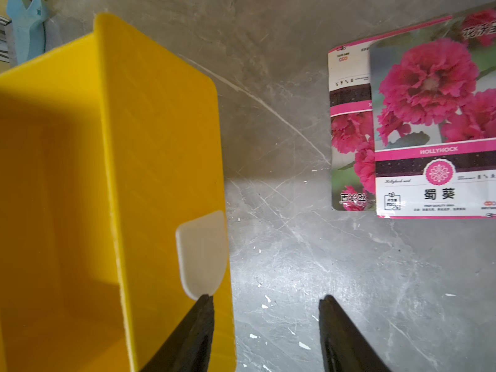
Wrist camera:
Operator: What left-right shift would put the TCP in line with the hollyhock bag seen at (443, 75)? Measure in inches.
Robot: Best guess: 7 inches to the right.
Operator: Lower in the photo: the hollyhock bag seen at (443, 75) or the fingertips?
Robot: In the photo, the fingertips appear lower than the hollyhock bag seen at (443, 75).
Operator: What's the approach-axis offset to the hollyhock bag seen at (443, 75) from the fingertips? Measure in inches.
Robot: Something like 6 inches.
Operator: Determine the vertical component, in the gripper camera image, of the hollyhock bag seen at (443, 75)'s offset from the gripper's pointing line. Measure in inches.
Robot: Nudge it 3 inches up.
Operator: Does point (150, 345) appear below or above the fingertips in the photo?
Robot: Point (150, 345) appears below the fingertips in the photo.
